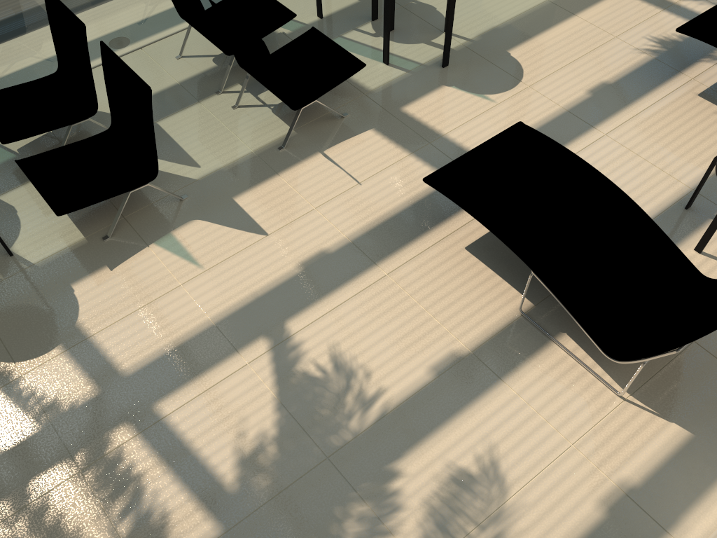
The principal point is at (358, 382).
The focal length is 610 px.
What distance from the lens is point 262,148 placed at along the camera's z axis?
4.84m

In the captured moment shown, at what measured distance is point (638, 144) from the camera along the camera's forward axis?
478 cm

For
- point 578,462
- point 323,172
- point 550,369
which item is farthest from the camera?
point 323,172

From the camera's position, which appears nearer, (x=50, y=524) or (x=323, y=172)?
(x=50, y=524)

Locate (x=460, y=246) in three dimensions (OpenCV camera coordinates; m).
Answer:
(0.71, -0.95, 4.27)

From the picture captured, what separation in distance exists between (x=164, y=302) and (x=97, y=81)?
2.64 m

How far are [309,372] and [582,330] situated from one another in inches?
64.7

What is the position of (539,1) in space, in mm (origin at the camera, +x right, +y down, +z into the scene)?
(1737, -3654, 5860)

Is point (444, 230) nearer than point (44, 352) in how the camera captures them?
No

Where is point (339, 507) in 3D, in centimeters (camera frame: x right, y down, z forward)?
(-10, 68, 332)

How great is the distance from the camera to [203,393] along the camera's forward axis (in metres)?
3.70

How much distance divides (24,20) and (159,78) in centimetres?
106

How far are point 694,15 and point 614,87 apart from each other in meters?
1.44

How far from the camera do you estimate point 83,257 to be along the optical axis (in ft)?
14.1

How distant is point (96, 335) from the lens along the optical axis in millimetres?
3940

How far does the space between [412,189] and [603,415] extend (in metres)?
2.18

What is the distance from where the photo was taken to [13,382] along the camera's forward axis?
3765mm

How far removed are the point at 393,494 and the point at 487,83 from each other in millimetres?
3790

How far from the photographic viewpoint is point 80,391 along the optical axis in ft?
12.2

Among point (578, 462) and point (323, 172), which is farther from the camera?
point (323, 172)

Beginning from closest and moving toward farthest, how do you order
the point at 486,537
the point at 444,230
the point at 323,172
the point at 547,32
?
the point at 486,537
the point at 444,230
the point at 323,172
the point at 547,32

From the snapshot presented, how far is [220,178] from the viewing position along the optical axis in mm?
4676

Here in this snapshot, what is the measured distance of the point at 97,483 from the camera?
135 inches
